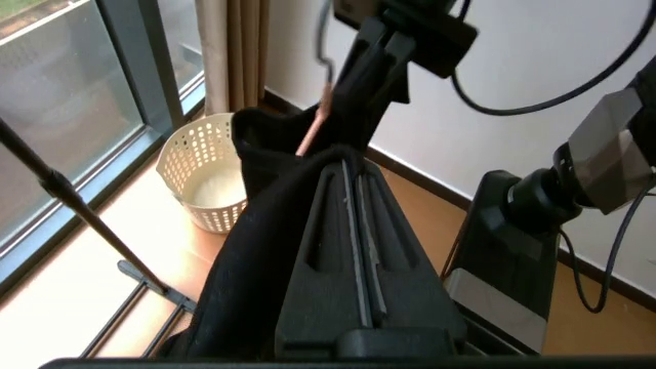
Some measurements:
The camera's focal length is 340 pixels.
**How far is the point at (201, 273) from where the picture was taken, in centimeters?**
124.0 centimeters.

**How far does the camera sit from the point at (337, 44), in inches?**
51.1 inches.

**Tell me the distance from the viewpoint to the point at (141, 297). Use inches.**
46.2 inches.

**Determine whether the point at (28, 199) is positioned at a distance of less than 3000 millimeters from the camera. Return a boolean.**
True

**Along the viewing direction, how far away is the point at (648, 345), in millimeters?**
1370 millimeters.

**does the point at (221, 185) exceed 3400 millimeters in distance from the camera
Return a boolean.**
False

